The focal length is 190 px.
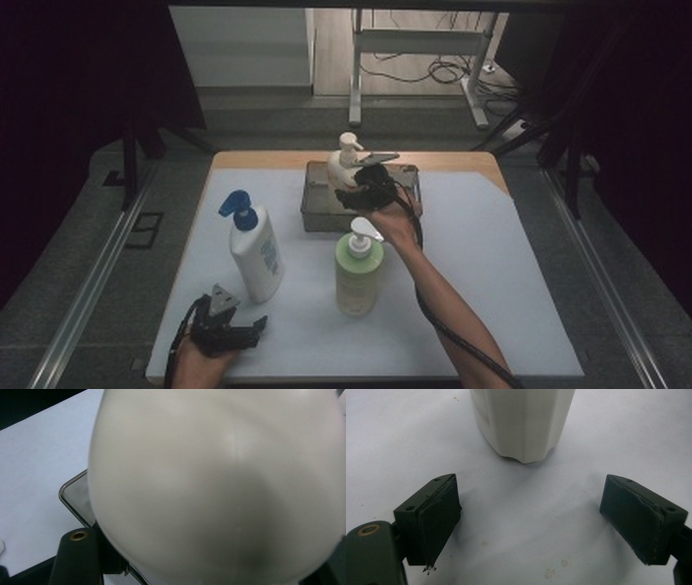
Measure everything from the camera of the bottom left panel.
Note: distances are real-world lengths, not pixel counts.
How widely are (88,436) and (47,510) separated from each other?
13.4 cm

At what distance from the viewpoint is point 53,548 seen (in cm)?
20.3

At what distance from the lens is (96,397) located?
370 mm

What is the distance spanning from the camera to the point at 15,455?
0.925ft

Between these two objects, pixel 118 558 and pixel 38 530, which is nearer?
pixel 118 558

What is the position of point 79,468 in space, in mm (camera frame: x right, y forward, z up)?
(-130, 267, 25)

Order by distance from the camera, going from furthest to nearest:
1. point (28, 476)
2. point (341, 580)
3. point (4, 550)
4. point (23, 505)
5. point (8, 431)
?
point (8, 431) > point (28, 476) > point (23, 505) > point (4, 550) > point (341, 580)

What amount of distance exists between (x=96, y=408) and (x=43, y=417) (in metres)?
0.09

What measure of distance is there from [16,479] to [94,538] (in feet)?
0.84

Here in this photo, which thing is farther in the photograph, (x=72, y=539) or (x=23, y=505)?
(x=23, y=505)

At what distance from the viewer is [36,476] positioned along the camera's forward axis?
0.26m

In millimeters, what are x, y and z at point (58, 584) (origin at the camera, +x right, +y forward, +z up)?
(-31, 52, -27)

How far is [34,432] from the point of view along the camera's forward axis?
0.31 meters

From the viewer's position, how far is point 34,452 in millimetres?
285

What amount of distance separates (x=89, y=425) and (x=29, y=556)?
0.21 meters

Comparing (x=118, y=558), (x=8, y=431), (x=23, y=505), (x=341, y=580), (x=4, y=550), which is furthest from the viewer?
(x=8, y=431)

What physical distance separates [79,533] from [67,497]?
87mm

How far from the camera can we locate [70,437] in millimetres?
304

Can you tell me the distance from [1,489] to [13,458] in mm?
56

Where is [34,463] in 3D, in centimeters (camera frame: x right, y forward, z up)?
(-19.7, 27.3, 3.4)

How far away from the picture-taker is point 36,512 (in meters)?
0.23

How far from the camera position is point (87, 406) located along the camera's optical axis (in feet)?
1.15

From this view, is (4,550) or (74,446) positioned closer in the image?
(4,550)
